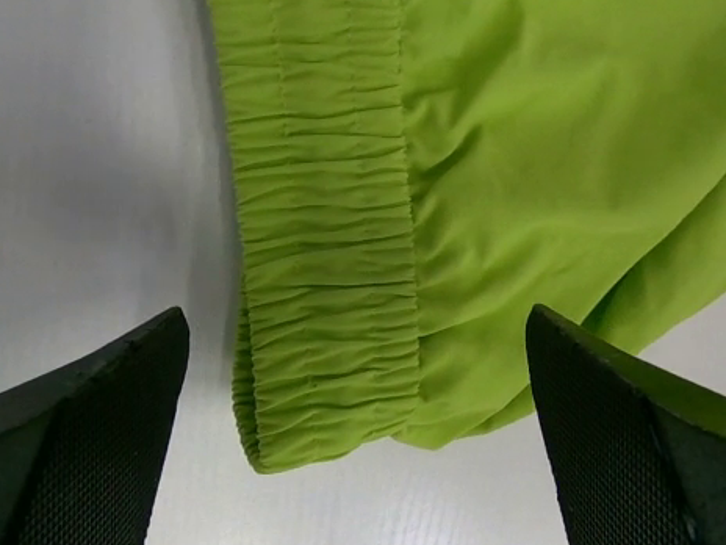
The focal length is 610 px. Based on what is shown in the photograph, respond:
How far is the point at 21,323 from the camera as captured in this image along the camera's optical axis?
154 millimetres

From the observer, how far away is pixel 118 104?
0.493ft

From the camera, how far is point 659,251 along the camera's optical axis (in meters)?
0.229

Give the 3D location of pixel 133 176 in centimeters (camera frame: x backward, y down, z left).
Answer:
(-15.7, -2.5, 5.9)

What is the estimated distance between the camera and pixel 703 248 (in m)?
0.231

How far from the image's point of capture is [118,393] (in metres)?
0.108

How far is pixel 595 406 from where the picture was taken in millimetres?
106

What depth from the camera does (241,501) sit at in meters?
0.199

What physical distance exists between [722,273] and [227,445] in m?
0.198

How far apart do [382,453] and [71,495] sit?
0.467ft

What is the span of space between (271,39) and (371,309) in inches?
2.91

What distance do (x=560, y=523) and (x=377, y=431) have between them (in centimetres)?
15.1

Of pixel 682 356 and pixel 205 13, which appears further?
pixel 682 356

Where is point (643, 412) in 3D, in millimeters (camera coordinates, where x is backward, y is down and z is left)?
(-88, 20, -40)

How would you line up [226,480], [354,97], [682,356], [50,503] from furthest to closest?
[682,356] → [226,480] → [354,97] → [50,503]

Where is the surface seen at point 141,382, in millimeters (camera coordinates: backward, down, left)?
(-119, 21, 43)

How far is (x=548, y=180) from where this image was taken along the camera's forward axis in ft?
0.634

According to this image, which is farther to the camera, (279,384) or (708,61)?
(708,61)

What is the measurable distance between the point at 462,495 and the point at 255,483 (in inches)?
3.55

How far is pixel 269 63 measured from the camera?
0.480 ft

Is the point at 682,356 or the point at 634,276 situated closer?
the point at 634,276

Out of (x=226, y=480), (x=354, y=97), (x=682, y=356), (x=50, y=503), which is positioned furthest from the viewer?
(x=682, y=356)

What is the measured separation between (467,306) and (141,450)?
0.107m
